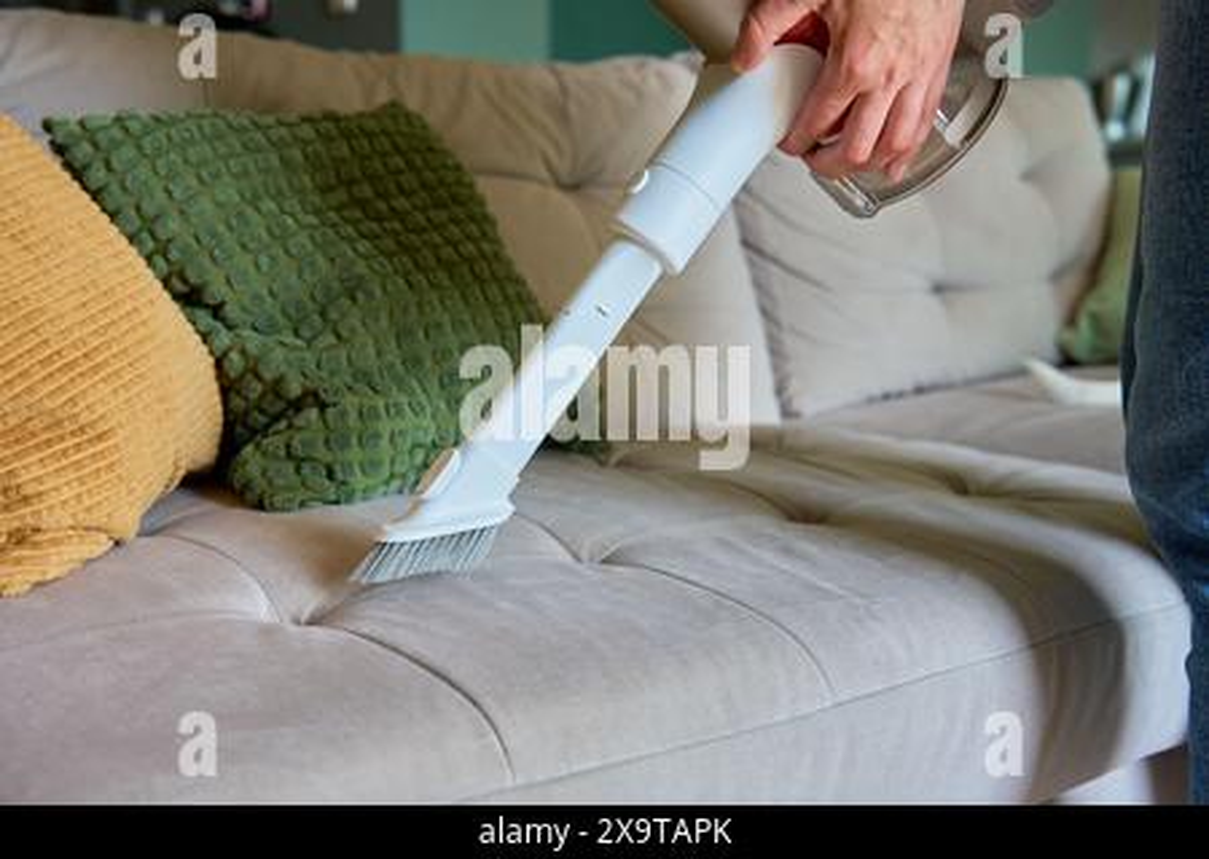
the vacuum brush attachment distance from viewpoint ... 1.73 metres
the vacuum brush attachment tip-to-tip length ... 0.53 metres
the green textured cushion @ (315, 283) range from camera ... 1.98 metres
